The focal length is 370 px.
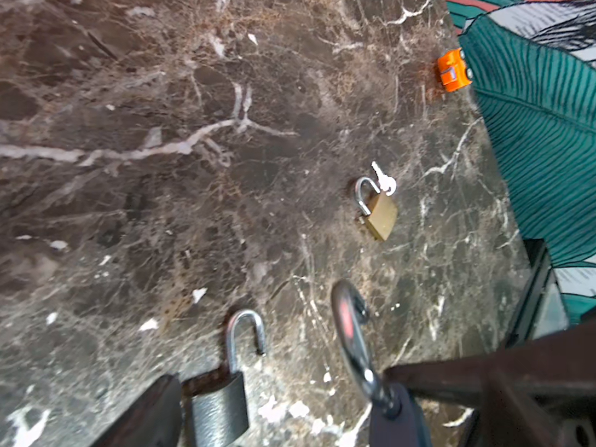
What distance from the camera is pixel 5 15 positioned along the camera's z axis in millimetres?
167

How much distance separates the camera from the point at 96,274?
0.602ft

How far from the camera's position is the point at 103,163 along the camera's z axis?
188mm

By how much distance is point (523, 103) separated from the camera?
529 millimetres

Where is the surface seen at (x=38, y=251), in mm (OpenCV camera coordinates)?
(-111, 10, 170)

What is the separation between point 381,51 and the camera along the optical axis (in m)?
0.35

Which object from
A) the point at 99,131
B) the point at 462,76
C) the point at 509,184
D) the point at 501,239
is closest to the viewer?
the point at 99,131

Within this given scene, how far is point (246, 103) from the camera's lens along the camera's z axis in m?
0.24

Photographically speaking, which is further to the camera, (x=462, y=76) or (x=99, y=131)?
(x=462, y=76)

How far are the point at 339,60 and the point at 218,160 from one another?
15.3cm

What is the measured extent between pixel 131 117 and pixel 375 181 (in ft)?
0.66

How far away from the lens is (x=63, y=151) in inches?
7.01

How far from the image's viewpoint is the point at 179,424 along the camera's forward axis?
105 mm

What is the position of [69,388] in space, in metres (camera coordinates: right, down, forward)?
(-0.096, 0.065, 0.175)

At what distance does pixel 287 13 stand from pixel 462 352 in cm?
35.1

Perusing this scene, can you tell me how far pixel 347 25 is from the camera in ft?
1.06

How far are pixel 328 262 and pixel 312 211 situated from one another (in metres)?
0.04

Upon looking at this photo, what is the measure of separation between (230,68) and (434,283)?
0.27 metres

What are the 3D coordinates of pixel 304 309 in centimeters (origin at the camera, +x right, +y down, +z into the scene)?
(0.6, 5.4, 26.0)

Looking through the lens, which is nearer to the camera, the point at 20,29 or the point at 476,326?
the point at 20,29

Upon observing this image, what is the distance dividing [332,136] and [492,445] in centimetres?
23.4

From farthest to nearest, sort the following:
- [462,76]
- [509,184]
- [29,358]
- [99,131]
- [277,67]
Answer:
[509,184]
[462,76]
[277,67]
[99,131]
[29,358]

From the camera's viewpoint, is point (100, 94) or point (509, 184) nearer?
point (100, 94)
